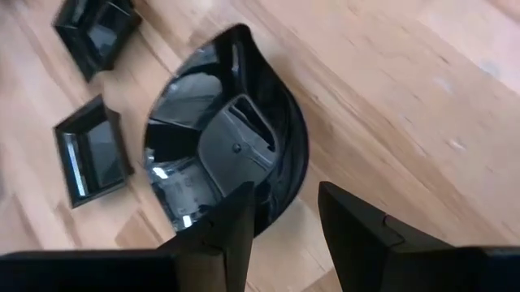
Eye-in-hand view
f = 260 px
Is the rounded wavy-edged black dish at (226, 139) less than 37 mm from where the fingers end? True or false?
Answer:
false
